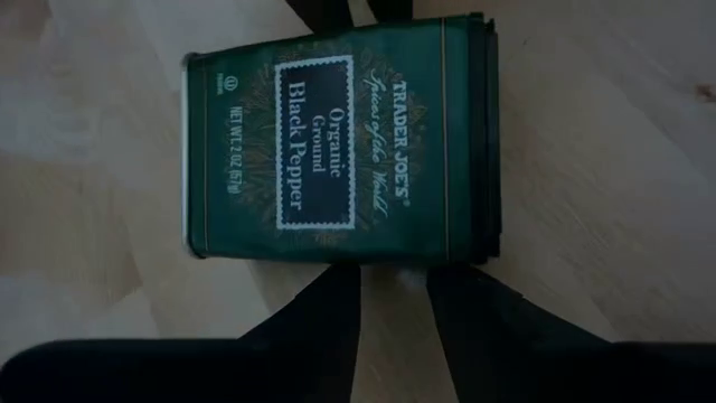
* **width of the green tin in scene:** 5.2 cm
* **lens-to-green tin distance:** 8.1 cm
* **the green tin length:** 7.6 cm
